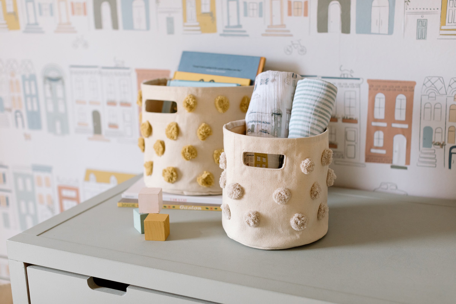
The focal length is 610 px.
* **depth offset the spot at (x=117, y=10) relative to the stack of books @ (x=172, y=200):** 0.20m
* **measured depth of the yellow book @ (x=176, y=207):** 1.20m
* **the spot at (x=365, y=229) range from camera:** 1.11m
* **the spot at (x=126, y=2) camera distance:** 1.40m
